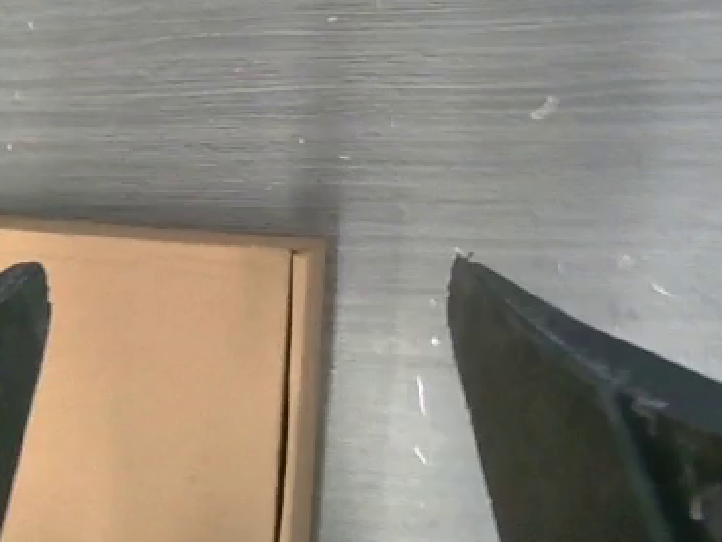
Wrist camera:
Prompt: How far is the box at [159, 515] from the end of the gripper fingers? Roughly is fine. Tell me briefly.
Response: Straight-line range from the fingertips to the box: 20 cm.

